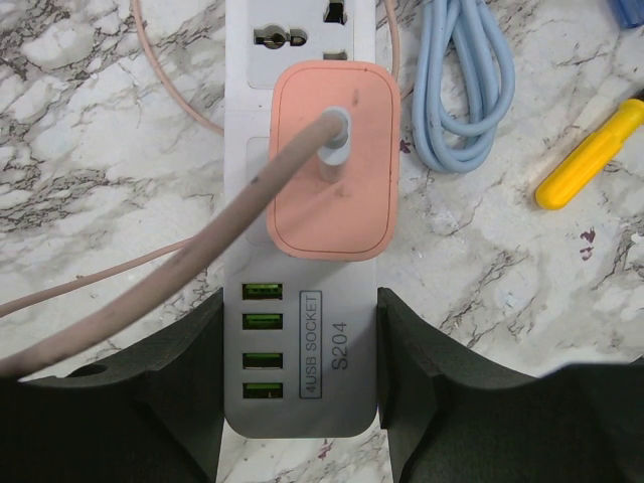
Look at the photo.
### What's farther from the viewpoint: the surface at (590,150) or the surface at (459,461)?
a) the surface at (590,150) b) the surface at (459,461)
a

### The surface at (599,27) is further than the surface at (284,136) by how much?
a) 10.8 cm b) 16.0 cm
b

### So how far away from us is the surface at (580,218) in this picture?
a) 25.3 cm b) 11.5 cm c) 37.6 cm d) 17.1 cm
a

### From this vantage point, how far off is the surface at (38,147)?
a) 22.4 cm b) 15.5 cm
a

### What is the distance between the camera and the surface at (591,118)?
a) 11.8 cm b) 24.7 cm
b

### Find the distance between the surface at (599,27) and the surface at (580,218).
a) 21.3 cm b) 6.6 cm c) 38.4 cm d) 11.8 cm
d

